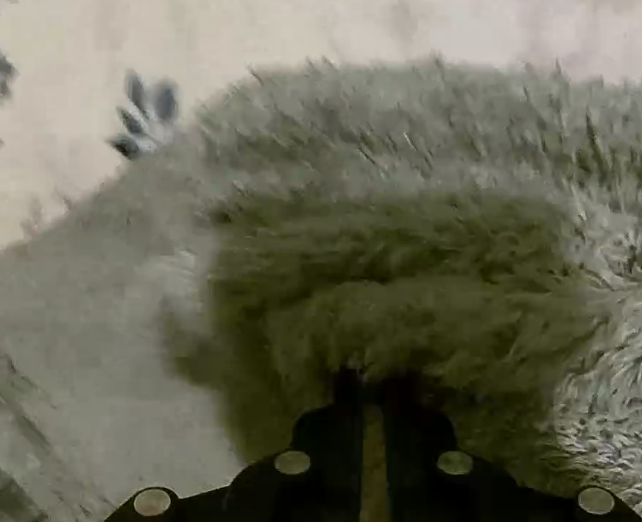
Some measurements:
Taking depth into account, the spot at pixel (30, 57) and the spot at pixel (272, 227) are 16.7 cm apart.
The spot at pixel (537, 66) appears at a camera distance of 9.9 cm.
From the look of it, the spot at pixel (607, 114) is 9.4 cm from the camera.
